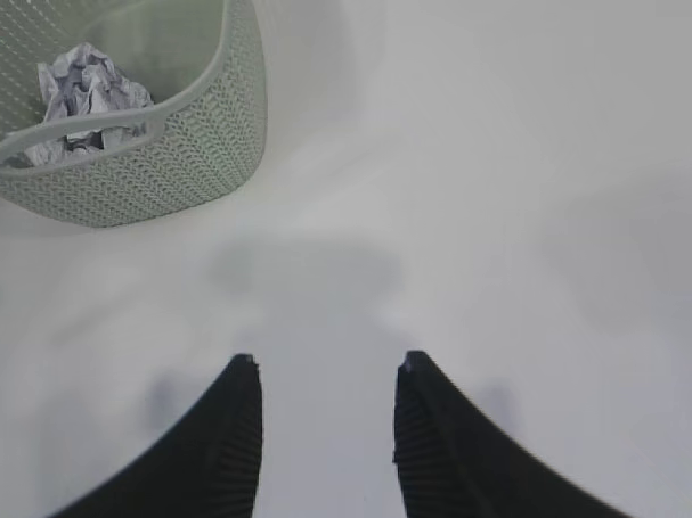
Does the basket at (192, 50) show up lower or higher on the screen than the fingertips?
higher
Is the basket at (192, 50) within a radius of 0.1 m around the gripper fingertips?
no
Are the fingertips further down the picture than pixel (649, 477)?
no
